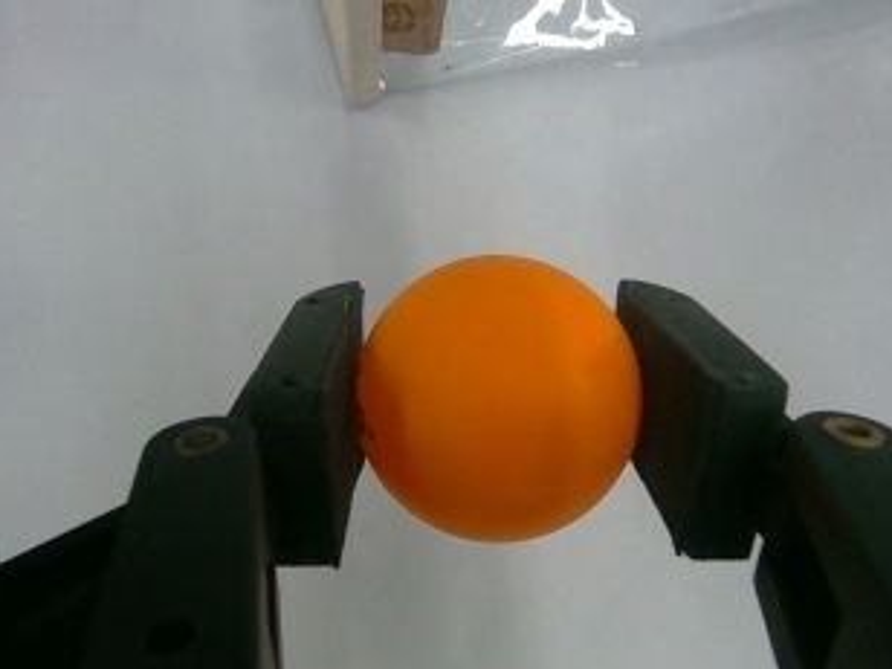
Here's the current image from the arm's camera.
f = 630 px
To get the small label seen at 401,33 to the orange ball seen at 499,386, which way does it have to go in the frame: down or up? Down.
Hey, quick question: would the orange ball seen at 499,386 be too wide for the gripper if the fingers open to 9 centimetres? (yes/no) No.
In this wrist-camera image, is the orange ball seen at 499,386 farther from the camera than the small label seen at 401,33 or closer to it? Closer.
